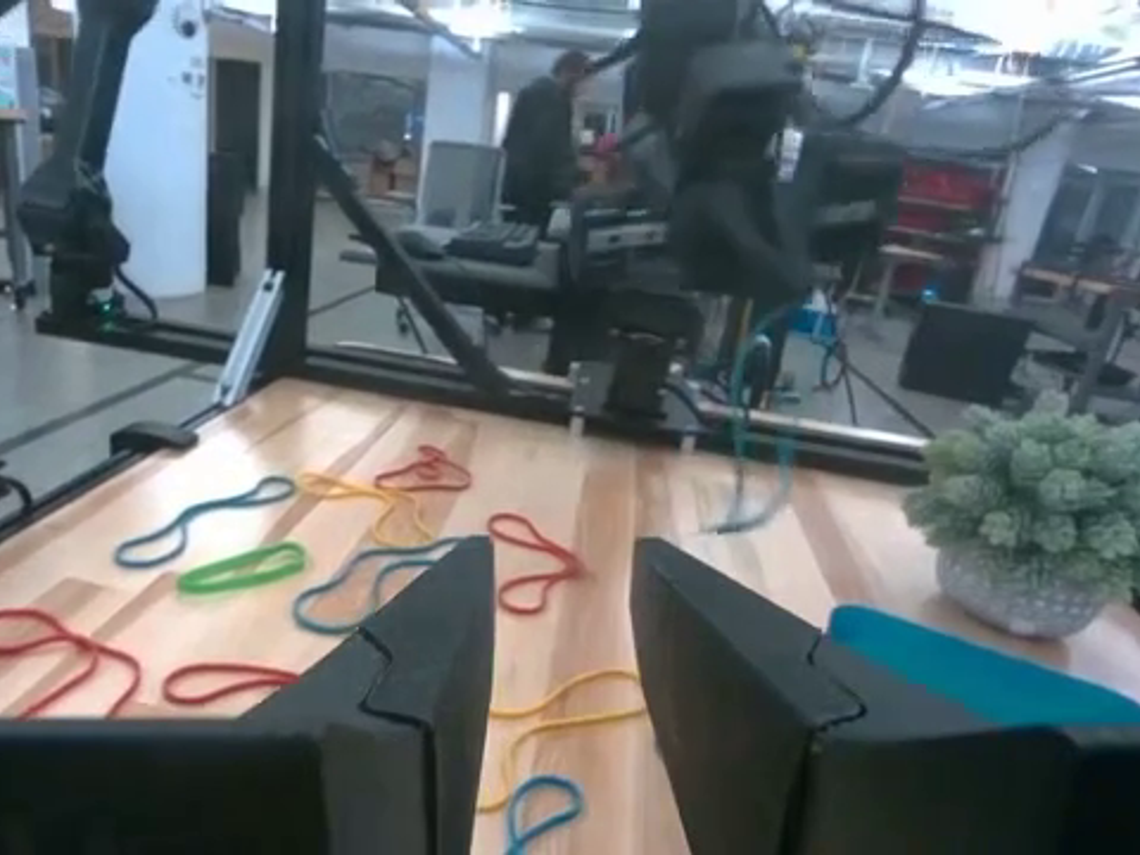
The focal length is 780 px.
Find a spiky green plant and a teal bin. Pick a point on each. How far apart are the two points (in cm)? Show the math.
Spiky green plant: at (1046, 499), depth ≈ 42.6 cm
Teal bin: at (1008, 689), depth ≈ 35.7 cm
Gap across the image ≈ 10.7 cm
Depth gap = 42.6 − 35.7 = 6.9 cm
Distance = √(gap across the image² + depth gap²) = √(10.7² + 6.9²) = 12.7 cm
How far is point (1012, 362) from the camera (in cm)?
348.1
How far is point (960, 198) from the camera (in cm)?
359.4
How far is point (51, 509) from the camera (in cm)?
48.3
